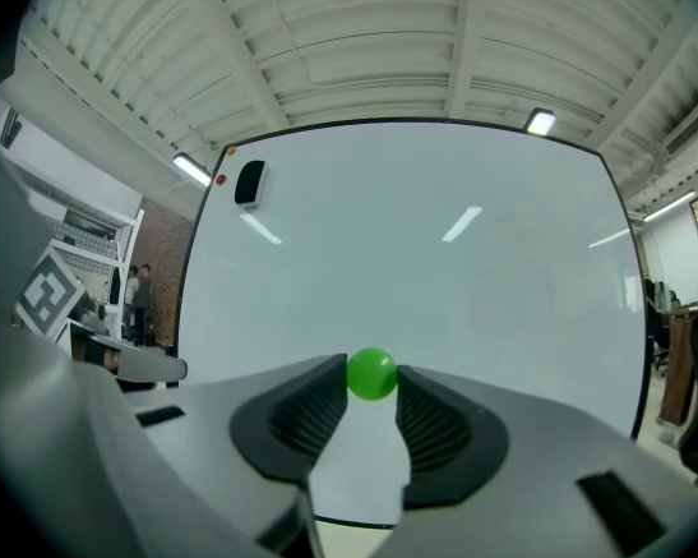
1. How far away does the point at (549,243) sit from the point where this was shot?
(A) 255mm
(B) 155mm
A
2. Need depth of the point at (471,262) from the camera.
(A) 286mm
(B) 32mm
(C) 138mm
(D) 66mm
A
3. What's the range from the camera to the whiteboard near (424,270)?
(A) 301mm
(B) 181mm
A
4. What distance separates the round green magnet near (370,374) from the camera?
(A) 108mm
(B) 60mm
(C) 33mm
A
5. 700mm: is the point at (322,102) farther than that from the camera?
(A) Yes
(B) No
A
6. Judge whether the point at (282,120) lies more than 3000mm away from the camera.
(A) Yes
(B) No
B
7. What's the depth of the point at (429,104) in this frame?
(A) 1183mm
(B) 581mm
A
